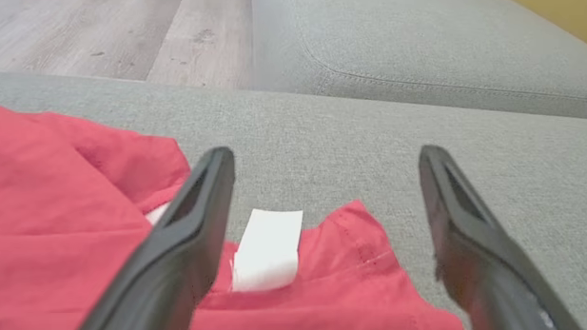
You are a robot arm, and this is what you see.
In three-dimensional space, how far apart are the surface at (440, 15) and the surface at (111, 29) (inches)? 43.1in
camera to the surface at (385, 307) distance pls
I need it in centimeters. 17.3cm
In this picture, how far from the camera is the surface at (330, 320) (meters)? 0.163m
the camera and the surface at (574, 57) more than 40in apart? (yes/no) No
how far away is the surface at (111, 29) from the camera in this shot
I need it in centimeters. 143.0cm
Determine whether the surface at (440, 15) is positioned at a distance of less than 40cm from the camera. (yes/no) No
